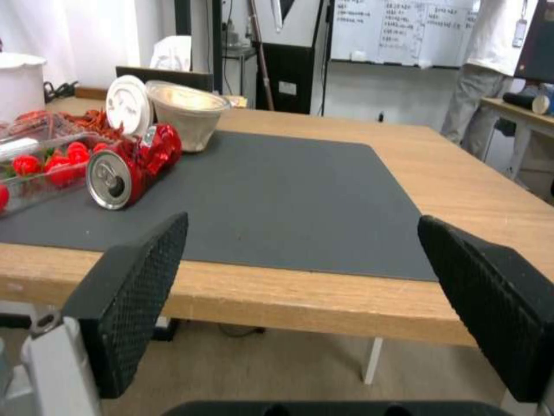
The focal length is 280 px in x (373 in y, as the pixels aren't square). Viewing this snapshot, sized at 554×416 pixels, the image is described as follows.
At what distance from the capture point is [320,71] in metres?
2.72

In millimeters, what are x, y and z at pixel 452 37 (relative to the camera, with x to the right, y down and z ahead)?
(1496, -1098, 2377)

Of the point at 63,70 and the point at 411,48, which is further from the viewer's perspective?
the point at 411,48

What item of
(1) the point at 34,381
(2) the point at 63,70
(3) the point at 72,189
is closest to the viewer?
(1) the point at 34,381

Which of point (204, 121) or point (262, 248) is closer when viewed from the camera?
point (262, 248)

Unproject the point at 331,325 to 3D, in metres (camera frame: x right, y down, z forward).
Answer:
(0.044, 0.071, 0.228)

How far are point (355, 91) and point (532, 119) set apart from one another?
1815mm

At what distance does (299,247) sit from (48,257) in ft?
0.77

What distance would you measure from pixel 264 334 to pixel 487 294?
3.917 feet

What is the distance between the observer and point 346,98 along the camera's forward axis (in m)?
2.82

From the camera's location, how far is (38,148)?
1.262ft

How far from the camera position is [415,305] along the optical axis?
0.768ft

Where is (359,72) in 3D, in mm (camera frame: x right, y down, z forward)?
(803, -992, 2727)

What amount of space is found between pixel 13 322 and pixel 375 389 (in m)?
1.44

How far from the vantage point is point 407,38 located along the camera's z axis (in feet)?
7.78

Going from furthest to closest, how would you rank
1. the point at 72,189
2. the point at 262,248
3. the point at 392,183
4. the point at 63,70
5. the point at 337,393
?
the point at 337,393 > the point at 63,70 > the point at 392,183 > the point at 72,189 > the point at 262,248

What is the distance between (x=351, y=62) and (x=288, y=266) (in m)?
2.48

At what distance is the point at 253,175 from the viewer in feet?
1.42

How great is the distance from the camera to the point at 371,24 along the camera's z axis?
233.9 centimetres

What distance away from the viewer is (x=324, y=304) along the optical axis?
230 millimetres

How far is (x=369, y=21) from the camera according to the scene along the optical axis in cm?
233.3

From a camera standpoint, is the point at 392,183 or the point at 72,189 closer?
the point at 72,189

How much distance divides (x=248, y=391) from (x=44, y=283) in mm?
898
